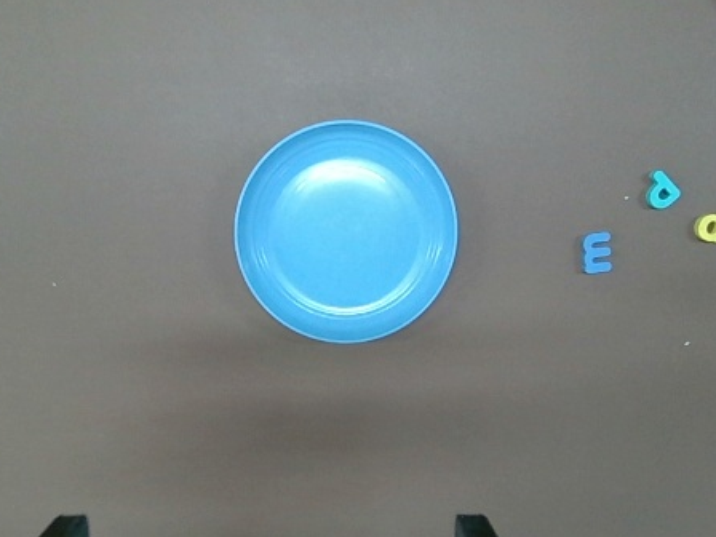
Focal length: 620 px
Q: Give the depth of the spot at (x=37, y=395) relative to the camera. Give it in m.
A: I'd say 0.586 meters.
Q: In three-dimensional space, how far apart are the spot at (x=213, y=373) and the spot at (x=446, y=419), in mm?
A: It's about 231 millimeters.
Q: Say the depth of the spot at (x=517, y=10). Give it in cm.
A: It's about 55.6 centimeters away.
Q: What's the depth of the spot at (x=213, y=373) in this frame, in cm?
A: Close to 58.9 centimeters.
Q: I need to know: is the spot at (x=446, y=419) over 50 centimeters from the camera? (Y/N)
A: Y
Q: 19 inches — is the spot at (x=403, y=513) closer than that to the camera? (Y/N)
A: N
